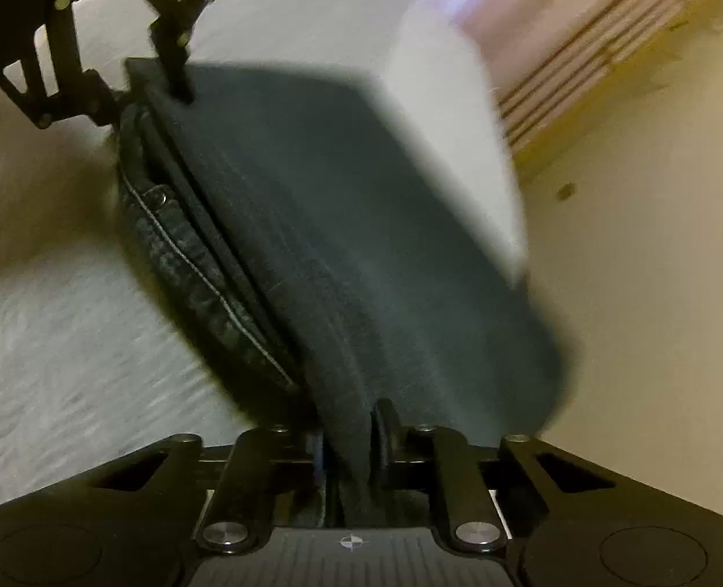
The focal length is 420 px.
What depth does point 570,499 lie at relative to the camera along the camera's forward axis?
6.2cm

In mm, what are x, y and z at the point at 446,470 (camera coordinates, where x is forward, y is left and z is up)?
(76, -17, -34)

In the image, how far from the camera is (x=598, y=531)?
5.3cm

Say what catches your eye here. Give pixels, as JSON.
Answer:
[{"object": "pants", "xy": [352, 225]}]

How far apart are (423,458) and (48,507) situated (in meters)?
0.076

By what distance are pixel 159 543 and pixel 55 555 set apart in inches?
0.67

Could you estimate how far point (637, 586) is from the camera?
39mm

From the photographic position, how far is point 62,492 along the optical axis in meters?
0.055

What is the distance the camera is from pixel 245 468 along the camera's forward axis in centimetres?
7.3

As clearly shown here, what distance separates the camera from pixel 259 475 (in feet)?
0.236

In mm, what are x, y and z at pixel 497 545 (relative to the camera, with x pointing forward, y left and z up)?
(54, -21, -38)

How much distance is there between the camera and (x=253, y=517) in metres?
0.059

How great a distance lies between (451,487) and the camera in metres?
0.070

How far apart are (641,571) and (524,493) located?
30mm

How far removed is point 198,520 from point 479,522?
0.147ft
